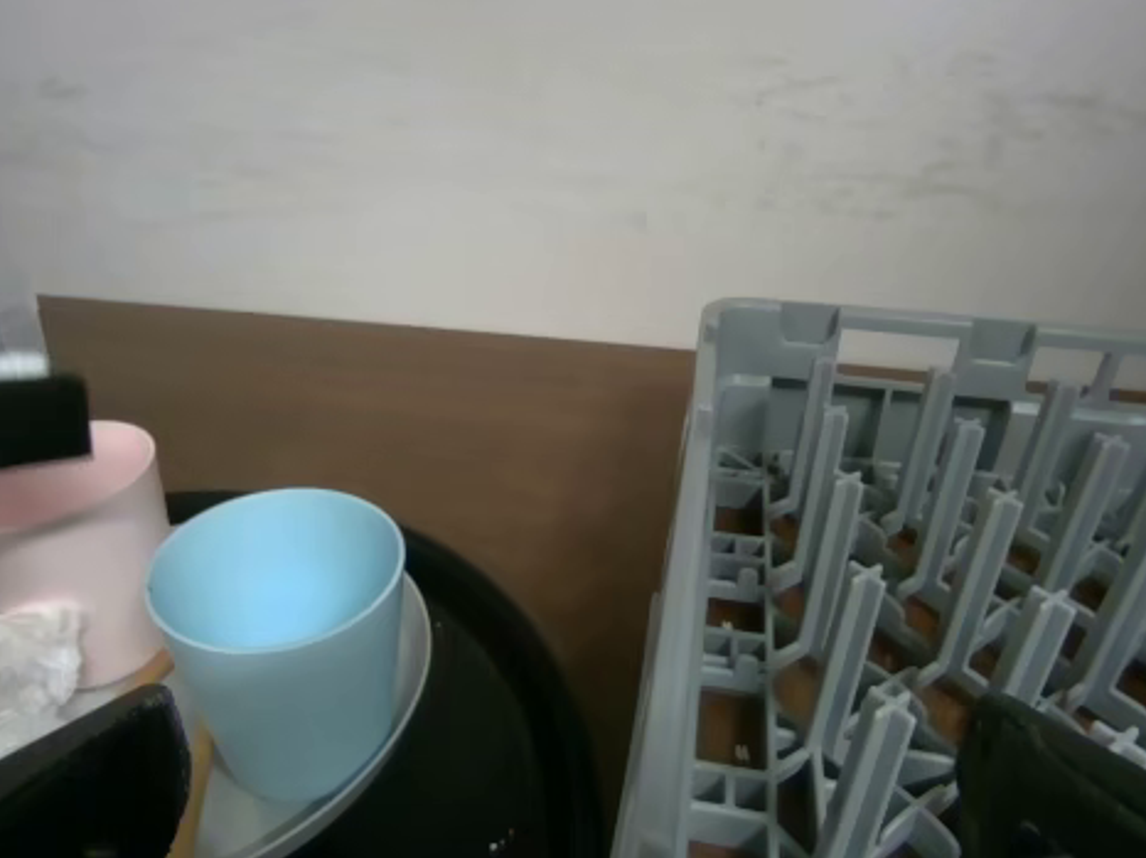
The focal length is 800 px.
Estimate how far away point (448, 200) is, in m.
0.604
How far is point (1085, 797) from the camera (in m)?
0.072
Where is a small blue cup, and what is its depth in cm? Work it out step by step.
Pixel: (276, 583)
Opposite edges: (260, 796), (282, 489)
Apparent size = sqrt((282 - 260)^2 + (796 - 489)^2) = 308 px
Actual size: about 9.8 cm
Depth = focal length * actual size / apparent size = 800 * 9.8 / 308 = 25.5 cm
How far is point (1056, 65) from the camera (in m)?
0.493
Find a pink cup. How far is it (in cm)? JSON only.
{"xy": [45, 529], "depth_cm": 26.1}
